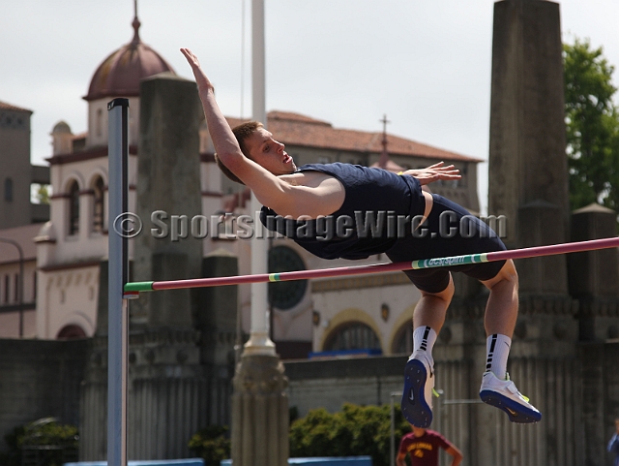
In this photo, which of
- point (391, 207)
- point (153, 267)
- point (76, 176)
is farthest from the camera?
point (76, 176)

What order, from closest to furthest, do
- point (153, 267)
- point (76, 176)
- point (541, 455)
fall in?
point (541, 455) → point (153, 267) → point (76, 176)

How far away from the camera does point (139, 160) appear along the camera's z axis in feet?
76.2

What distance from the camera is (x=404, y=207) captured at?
646 centimetres

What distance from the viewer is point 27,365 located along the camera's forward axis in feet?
87.7

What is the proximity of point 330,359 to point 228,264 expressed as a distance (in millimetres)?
2847

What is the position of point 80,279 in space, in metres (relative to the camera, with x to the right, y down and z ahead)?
(-10.02, 2.03, 52.06)

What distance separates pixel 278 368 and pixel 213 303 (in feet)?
15.7

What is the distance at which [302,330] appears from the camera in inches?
2141

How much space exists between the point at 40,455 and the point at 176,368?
505 cm

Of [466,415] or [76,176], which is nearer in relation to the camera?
[466,415]

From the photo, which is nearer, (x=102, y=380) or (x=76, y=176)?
(x=102, y=380)

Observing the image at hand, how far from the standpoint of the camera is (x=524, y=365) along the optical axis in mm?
17844

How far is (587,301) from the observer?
59.8 ft

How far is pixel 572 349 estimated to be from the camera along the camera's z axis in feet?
59.7

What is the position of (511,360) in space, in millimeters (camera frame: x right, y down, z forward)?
(3077, 1948, 18141)

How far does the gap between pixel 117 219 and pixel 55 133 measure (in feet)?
156

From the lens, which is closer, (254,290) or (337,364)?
(254,290)

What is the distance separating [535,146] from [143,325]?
8.86 meters

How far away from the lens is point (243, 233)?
2347cm

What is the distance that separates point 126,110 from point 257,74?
39.9 ft

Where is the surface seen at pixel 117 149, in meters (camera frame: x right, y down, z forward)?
(-1.21, -0.52, 7.49)

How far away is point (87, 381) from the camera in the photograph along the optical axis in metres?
24.6
